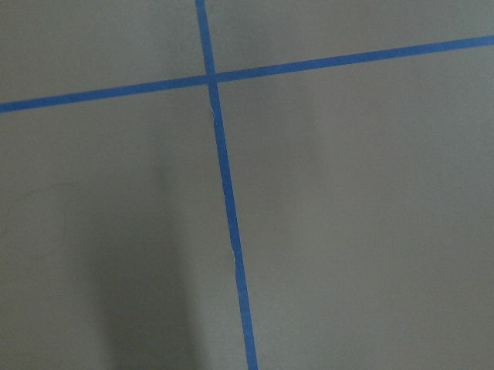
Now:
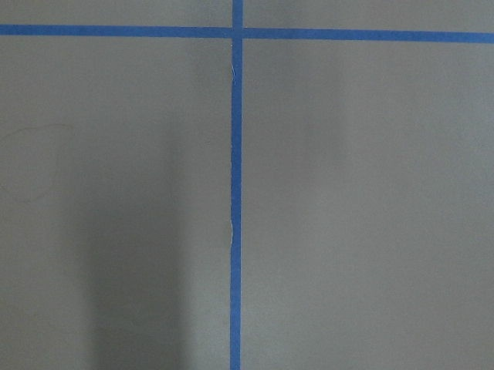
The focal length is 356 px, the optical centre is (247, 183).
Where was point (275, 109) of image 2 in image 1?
[256, 140]
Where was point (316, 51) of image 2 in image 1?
[285, 83]
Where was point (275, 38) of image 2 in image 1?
[246, 77]
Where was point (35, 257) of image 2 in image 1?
[56, 309]
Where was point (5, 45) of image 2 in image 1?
[6, 120]
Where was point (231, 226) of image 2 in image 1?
[233, 253]
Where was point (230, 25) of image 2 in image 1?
[204, 73]
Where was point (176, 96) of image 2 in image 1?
[165, 143]
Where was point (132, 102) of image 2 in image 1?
[126, 154]
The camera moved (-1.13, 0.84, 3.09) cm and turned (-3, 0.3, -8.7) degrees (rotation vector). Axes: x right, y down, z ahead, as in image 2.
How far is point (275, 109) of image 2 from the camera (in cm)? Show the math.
Match in image 1: (256, 140)
Lens distortion: small
With the camera's turn undone = (256, 140) rotated by (3, -0.3, 8.7) degrees = (262, 123)
Disparity in y = 123 - 109 = 14 px
Pixels from centre = 123 - 183 = -60 px
Depth = (focal length · move down - pixels from centre · move ahead) / disparity = (356 · 0.84 - (-60) · 3.09) / 14 = (299.04 - (-185.4)) / 14 = 484.44 / 14 = 34.6 cm
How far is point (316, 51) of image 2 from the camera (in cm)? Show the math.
Match in image 1: (285, 83)
Lens distortion: small
With the camera's turn undone = (285, 83) rotated by (3, -0.3, 8.7) degrees = (300, 70)
Disparity in y = 70 - 51 = 19 px
Pixels from centre = 70 - 183 = -113 px
Depth = (focal length · move down - pixels from centre · move ahead) / disparity = (356 · 0.84 - (-113) · 3.09) / 19 = (299.04 - (-349.17)) / 19 = 648.21 / 19 = 34.1 cm
